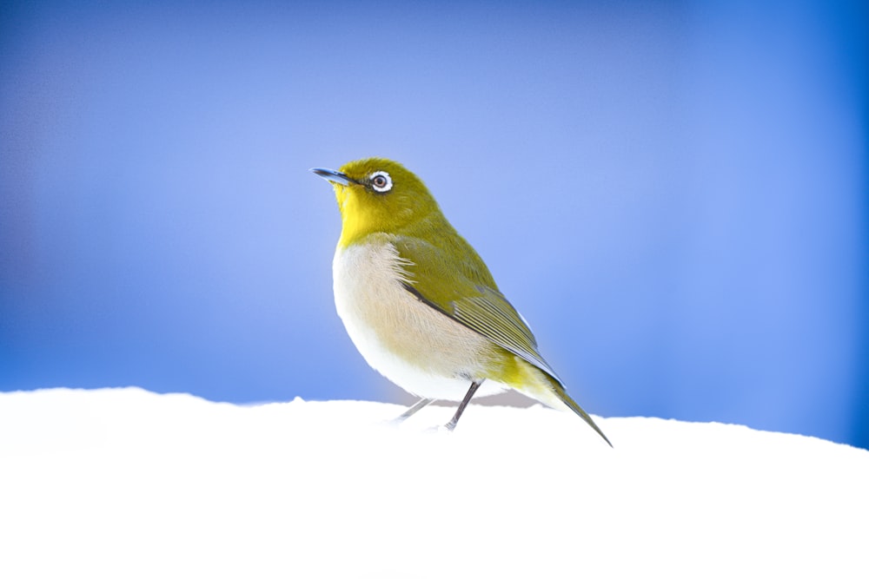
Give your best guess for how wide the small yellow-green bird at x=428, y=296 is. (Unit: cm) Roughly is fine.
4 centimeters
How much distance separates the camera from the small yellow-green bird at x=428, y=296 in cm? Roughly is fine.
30 centimeters
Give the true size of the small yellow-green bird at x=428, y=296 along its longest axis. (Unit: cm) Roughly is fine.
10 centimeters
